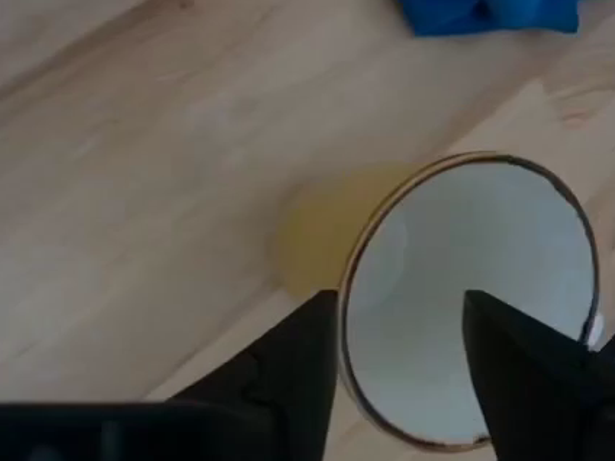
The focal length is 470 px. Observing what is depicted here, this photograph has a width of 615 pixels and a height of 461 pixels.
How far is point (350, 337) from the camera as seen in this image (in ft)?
0.418

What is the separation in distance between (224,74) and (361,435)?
208 mm

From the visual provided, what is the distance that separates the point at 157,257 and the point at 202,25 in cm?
10.6

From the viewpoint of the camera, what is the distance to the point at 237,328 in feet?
0.780

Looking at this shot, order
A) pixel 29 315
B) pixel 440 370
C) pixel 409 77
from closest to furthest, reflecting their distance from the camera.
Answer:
pixel 440 370 → pixel 29 315 → pixel 409 77

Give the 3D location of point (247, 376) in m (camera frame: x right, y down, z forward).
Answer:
(-0.008, 0.020, 0.066)

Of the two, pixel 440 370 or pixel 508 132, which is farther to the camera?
pixel 508 132

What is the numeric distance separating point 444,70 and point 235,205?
135 millimetres

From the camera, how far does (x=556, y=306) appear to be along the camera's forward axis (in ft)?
0.485

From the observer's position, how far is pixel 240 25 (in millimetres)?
219

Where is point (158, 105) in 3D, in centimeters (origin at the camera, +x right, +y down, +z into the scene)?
(-6.4, -5.5, 21.4)

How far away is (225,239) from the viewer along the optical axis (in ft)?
0.755

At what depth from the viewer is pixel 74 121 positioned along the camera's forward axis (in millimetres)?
205

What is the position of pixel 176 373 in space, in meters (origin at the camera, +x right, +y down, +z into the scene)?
(-0.062, 0.069, 0.232)

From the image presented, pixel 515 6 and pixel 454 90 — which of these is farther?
pixel 454 90

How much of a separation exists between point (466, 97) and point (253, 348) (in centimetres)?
22.8

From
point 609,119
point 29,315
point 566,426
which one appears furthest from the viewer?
point 609,119

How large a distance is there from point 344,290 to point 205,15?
154mm

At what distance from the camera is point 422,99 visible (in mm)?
250

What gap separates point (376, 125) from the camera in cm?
24.4

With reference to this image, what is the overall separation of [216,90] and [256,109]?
0.019 metres

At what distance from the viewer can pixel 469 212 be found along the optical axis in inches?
5.15

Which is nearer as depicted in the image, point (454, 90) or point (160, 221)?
point (160, 221)
